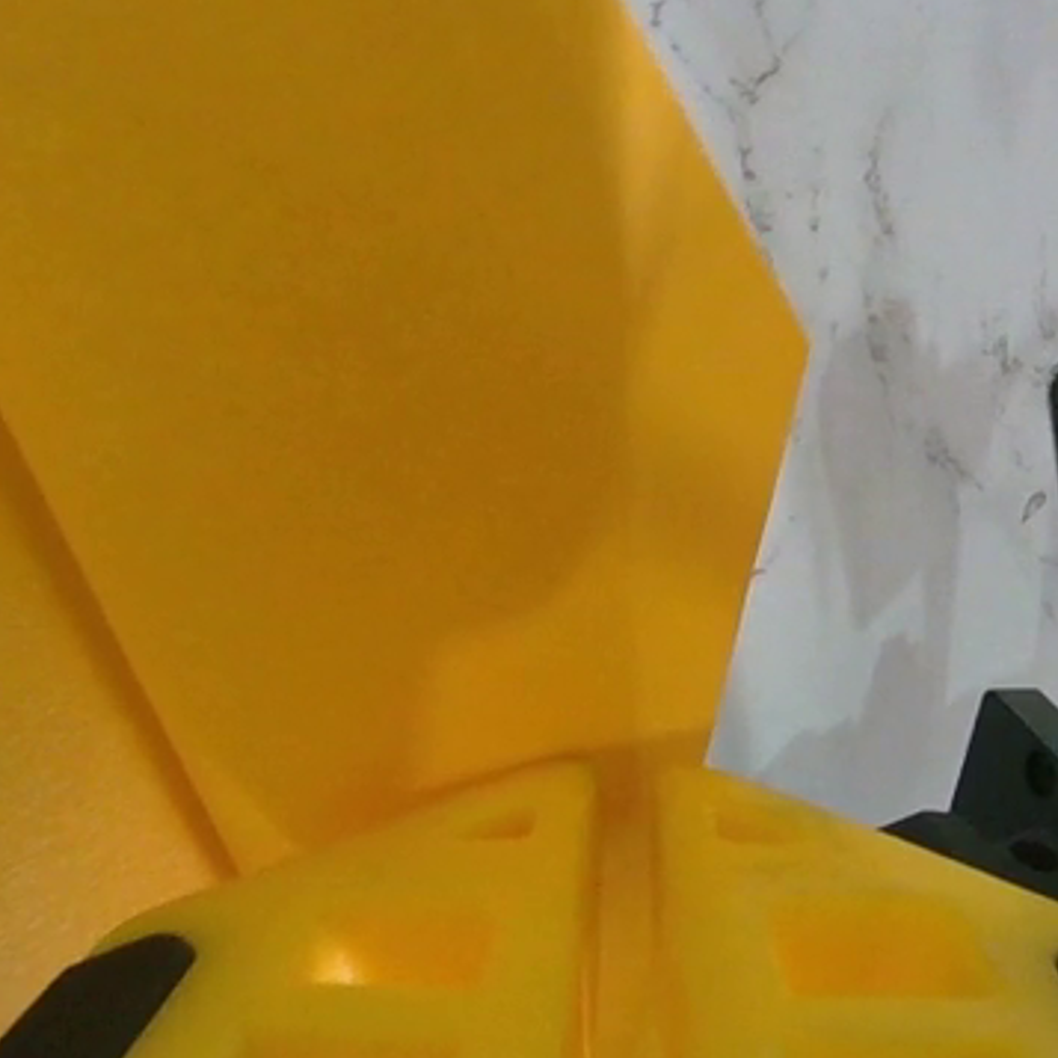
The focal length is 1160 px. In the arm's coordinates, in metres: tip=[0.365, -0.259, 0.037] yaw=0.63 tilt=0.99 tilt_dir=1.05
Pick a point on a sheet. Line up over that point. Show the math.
Sheet: at (265, 294)
Where the gripper would land: (615, 820)
Error right in the image ≈ -0.024 m
Error up in the image ≈ 0.043 m
Image right, in the arm's axes = (cos(yaw), sin(yaw)) = (cos(0.63), sin(0.63)) = (0.808, 0.589)
Image up, in the arm's axes = (-sin(yaw), cos(yaw)) = (-0.589, 0.808)
Move = error right · image right + error up · image up = -0.024 · (0.808, 0.589) + 0.043 · (-0.589, 0.808) = (-0.045, 0.021) m
Goal = tip + move = (0.365, -0.259) + (-0.045, 0.021) = (0.320, -0.238) m
Length of the move = √((-0.045)² + 0.021²) = 0.050 m
Lined up to begin with (within 0.02 m)? 0.050 ≥ 0.02, so no
